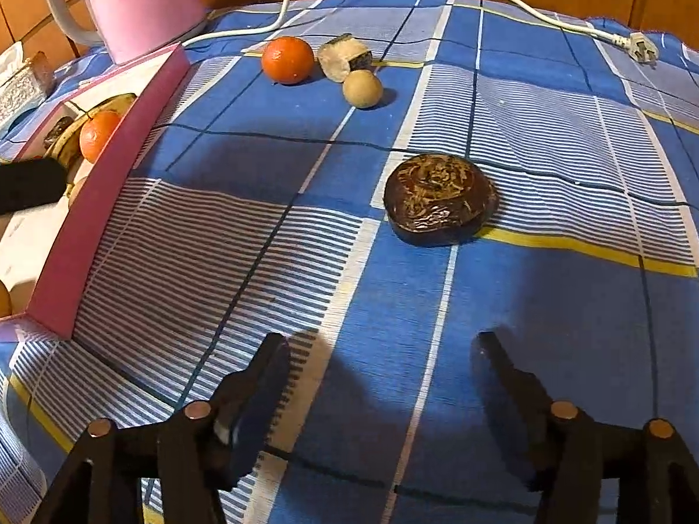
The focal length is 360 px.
Comparing how far the small tan round fruit at x=362, y=88 and the dark brown wrinkled fruit at x=440, y=199 are from the camera, the farther is the small tan round fruit.
A gripper closing on the dark brown wrinkled fruit at x=440, y=199 needs an opening of about 48mm.
The blue checked cloth is at a depth of 204mm.
